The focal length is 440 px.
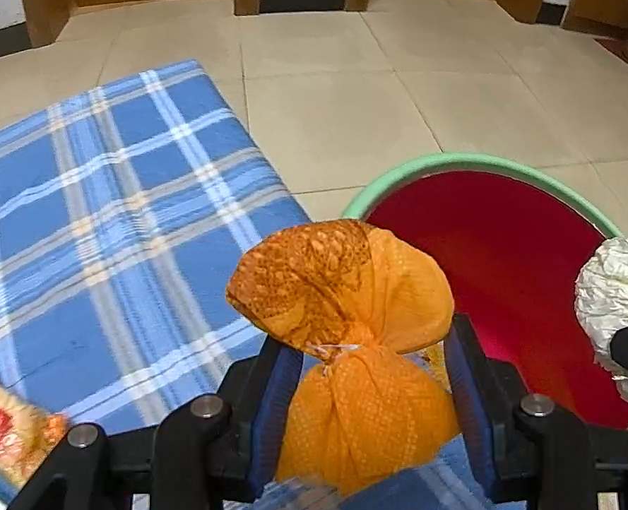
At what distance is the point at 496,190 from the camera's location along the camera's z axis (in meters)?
0.32

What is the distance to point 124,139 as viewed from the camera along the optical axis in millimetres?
277

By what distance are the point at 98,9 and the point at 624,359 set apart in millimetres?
2130

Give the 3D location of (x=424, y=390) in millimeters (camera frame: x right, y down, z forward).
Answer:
(25, 33, 98)

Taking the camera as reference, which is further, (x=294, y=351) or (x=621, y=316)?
(x=621, y=316)

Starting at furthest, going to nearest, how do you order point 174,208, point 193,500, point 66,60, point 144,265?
1. point 66,60
2. point 174,208
3. point 144,265
4. point 193,500

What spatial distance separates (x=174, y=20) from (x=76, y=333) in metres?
1.66

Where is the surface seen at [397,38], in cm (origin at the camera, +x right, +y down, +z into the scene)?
(29.7, -81.2, 146.6)

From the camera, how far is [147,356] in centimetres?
19.2

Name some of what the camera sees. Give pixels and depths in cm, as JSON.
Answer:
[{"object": "blue plaid table", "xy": [31, 198], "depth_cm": 24.2}, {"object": "orange tied bag", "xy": [356, 346], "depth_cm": 10.3}]

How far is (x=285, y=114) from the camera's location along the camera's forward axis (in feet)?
3.82

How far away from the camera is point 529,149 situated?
1136 millimetres

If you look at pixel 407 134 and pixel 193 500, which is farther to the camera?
pixel 407 134

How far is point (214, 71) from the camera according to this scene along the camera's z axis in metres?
1.28

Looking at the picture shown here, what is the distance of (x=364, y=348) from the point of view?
10.3 cm

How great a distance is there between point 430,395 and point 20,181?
291mm

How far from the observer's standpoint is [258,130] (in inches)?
44.22

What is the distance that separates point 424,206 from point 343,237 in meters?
0.24
